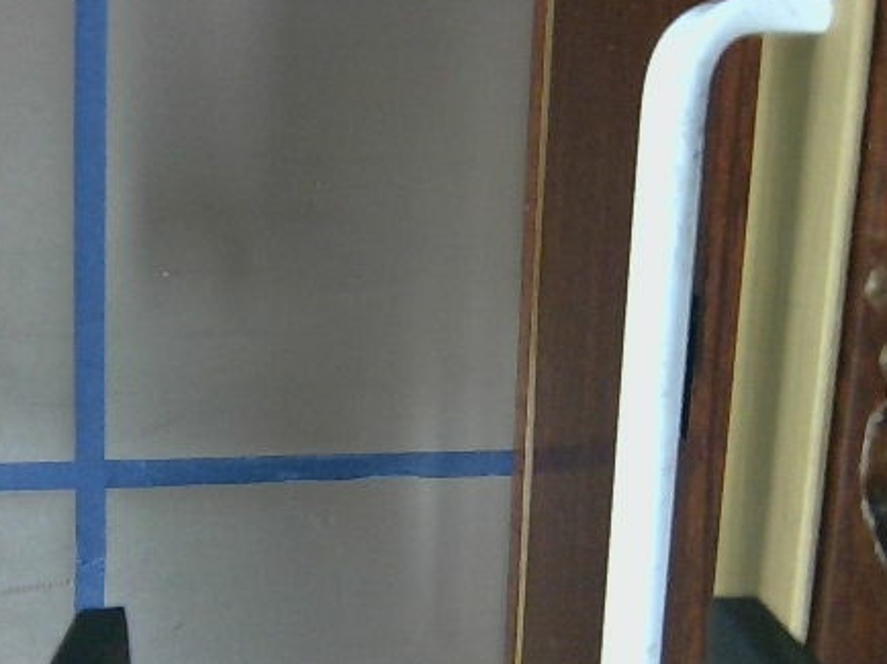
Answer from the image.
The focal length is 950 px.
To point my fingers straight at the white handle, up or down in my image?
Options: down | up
up
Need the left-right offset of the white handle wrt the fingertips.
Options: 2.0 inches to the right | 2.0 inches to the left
2.0 inches to the right
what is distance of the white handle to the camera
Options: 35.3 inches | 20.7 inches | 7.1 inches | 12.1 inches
7.1 inches
